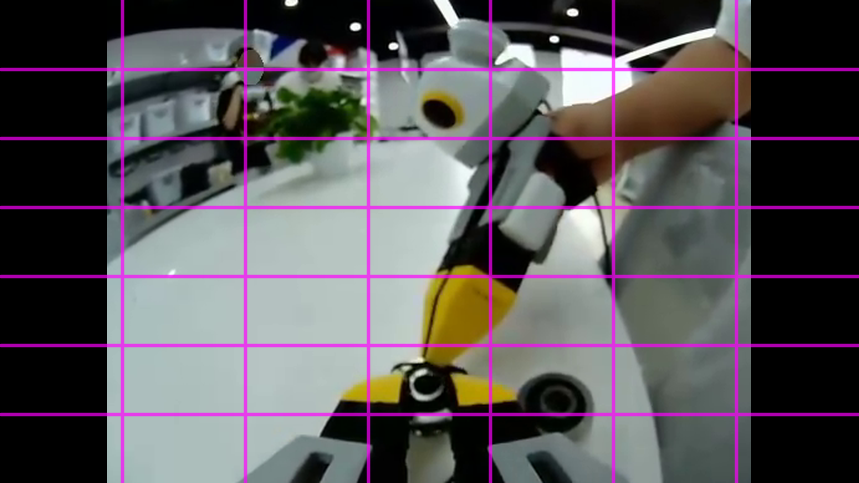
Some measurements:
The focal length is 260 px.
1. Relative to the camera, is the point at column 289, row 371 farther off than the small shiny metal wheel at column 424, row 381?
Yes.
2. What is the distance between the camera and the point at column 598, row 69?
Approximately 343 cm.
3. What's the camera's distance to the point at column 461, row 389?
It's roughly 9 cm from the lens.
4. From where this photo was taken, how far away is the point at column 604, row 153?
It's about 15 cm away.
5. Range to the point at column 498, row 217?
Roughly 11 cm.
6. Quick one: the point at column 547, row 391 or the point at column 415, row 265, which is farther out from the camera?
Probably the point at column 415, row 265.
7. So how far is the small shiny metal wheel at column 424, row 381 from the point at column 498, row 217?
It comes to 9 cm.
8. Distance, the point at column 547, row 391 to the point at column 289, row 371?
Close to 16 cm.
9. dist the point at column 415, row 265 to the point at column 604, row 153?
roughly 19 cm
